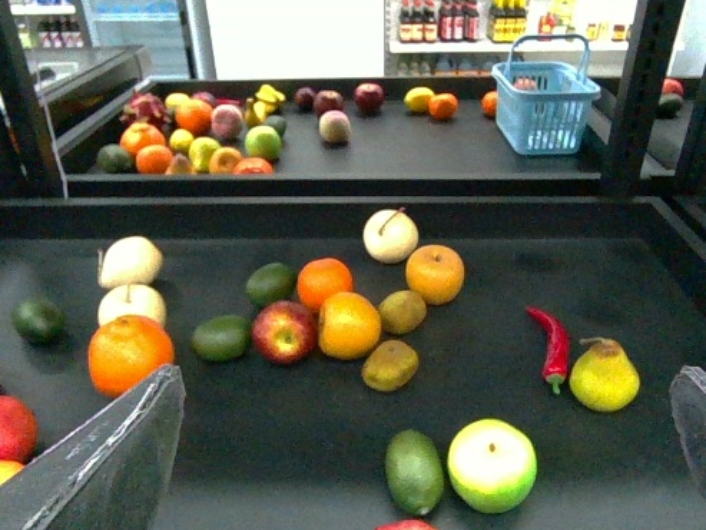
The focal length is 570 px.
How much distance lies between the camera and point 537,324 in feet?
2.577

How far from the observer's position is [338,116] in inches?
61.12

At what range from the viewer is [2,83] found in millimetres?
948

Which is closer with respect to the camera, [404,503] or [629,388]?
[404,503]

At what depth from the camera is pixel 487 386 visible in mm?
687

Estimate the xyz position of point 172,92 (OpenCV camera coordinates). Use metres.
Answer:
(-0.586, -0.562, 1.869)

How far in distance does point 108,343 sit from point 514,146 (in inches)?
44.73

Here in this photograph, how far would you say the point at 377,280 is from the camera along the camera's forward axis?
898mm

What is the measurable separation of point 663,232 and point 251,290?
672 mm

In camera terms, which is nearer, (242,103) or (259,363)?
(259,363)

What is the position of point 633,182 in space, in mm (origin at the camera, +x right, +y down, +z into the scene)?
(512, -150, 1014)

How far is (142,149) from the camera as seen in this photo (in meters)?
1.275

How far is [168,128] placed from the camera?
1504mm

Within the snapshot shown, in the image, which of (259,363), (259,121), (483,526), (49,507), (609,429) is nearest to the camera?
(49,507)

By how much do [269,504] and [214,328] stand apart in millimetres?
245

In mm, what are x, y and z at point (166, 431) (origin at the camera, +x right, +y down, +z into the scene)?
(-31, 28, 95)

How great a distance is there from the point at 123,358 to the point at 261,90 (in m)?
1.356

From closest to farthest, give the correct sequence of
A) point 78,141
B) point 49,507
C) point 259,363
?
point 49,507 → point 259,363 → point 78,141

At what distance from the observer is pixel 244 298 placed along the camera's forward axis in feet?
2.811

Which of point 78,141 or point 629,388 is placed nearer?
point 629,388

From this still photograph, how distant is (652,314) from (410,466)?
472mm

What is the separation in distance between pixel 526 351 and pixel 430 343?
0.126m

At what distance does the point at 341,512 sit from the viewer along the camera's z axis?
553 millimetres
